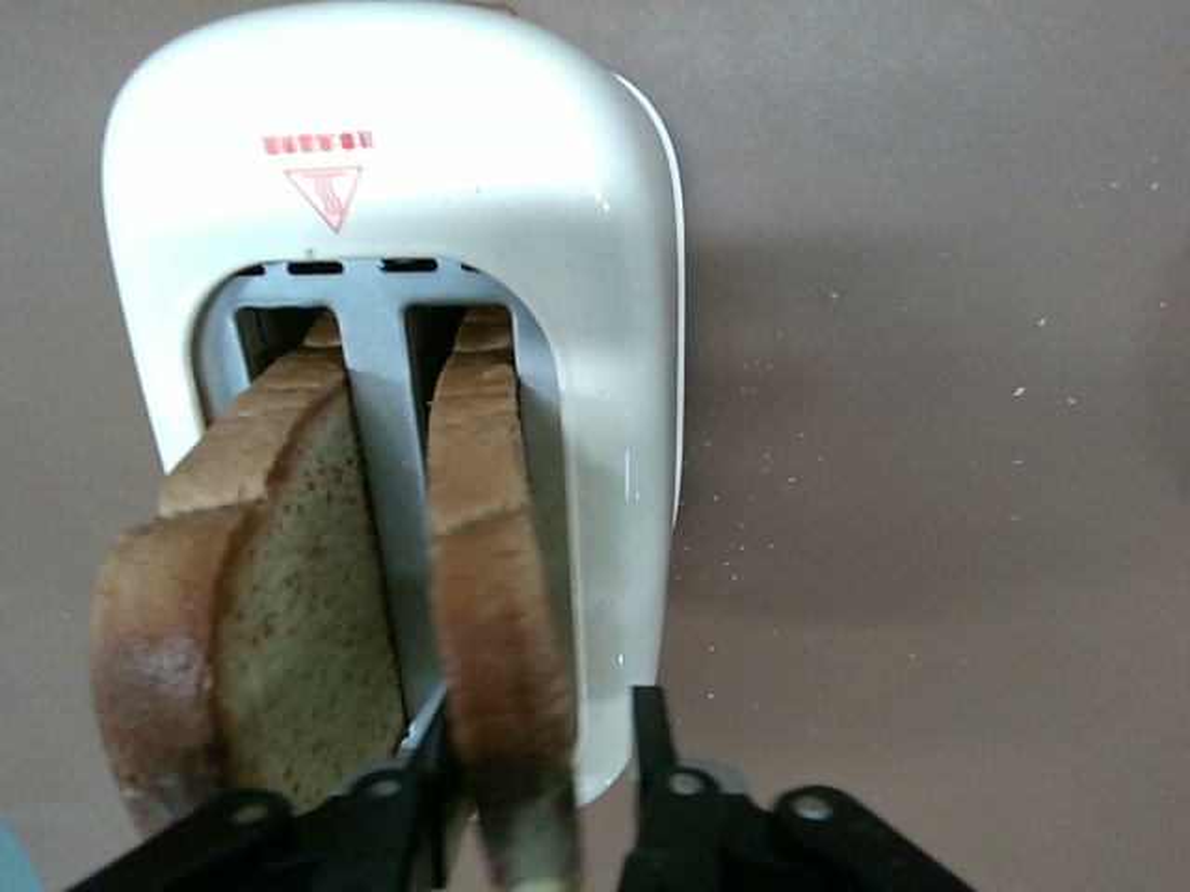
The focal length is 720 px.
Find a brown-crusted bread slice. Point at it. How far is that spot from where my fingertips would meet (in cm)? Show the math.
Where the fingertips would meet: at (555, 725), depth ≈ 16.4 cm
Brown-crusted bread slice: at (510, 697), depth ≈ 11.3 cm
Ahead = object depth - fingertip depth = 11.3 - 16.4 = -5.1 cm
Right of the fingertips ≈ -0.4 cm
Down from the fingertips ≈ -2.4 cm
Total distance = sqrt(ahead^2 + right^2 + down^2) = sqrt((-5.1)^2 + (-0.4)^2 + (-2.4)^2) = 5.7 cm
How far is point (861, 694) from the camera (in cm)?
37.9
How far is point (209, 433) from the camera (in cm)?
14.5
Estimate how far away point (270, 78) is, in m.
0.14
